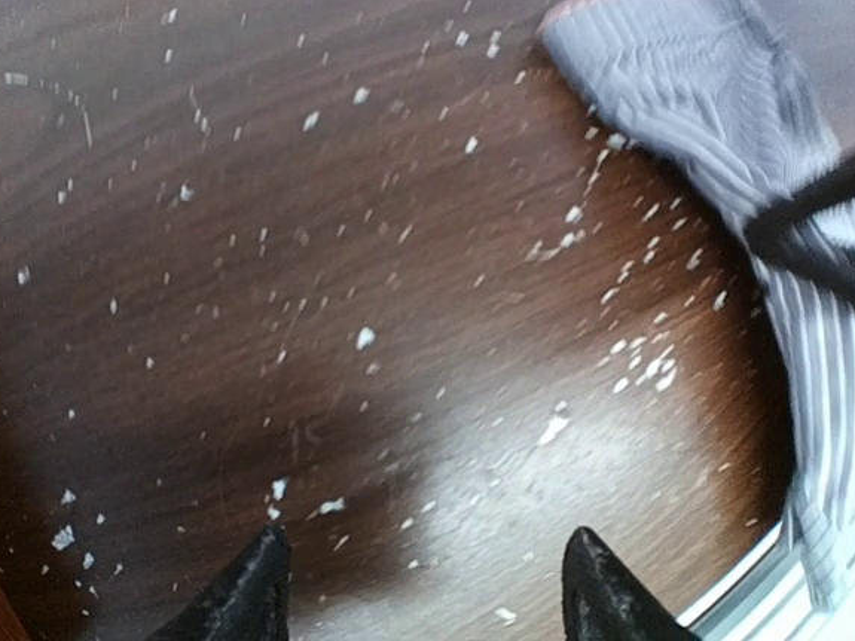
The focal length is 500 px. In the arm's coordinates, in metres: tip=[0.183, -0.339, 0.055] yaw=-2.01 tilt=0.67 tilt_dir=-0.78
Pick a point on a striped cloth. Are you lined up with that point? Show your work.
Striped cloth: pixel (681, 61)
Going straight down, the gripper lands at: (385, 507)
Gap right in the image ≈ 0.127 m
Gap up in the image ≈ 0.174 m
Image right, in the arm's axes = (cos(yaw), sin(yaw)) = (cos(-2.01), sin(-2.01)) = (-0.425, -0.905)
Image up, in the arm's axes = (-sin(yaw), cos(yaw)) = (0.905, -0.425)
Move = gap right · image right + gap up · image up = 0.127 · (-0.425, -0.905) + 0.174 · (0.905, -0.425) = (0.103, -0.189) m
Target = tip + move = (0.183, -0.339) + (0.103, -0.189) = (0.286, -0.528) m
Distance to move = √(0.103² + (-0.189)²) = 0.215 m
Lined up (within 0.02 m)? 0.215 ≥ 0.02, so no
